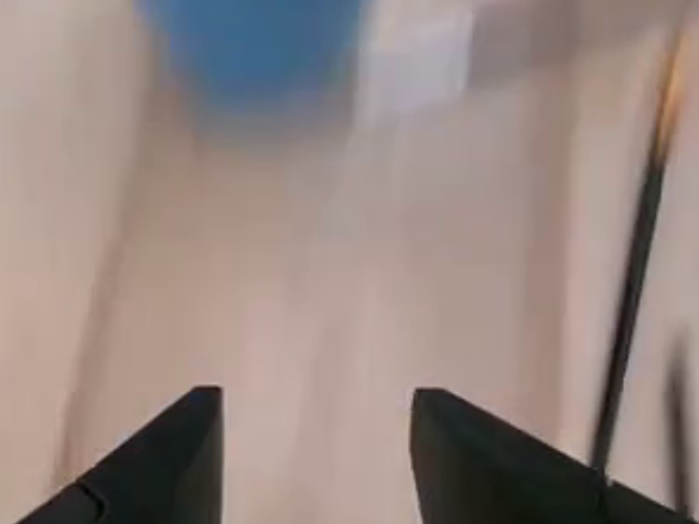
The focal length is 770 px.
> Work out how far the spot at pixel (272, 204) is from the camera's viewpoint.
About 24.3 cm.
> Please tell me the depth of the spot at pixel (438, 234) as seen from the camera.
About 24.6 cm.
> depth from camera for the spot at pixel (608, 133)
About 26.8 cm.
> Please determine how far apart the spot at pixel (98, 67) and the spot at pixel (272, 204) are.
About 7.8 cm.
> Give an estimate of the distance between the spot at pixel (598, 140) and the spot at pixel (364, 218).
About 8.4 cm.
